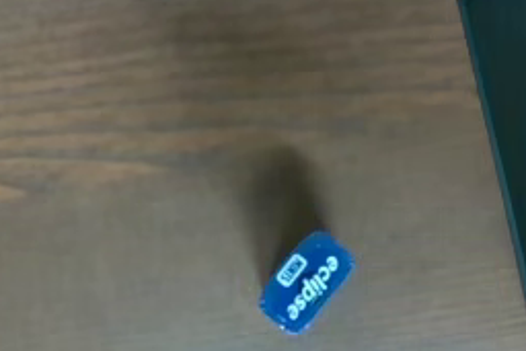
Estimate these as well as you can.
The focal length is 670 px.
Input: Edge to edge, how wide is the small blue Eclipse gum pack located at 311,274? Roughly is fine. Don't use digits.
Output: two centimetres
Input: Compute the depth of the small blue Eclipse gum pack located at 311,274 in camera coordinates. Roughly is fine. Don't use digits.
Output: twenty-six centimetres
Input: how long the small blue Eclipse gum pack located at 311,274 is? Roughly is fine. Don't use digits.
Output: four centimetres
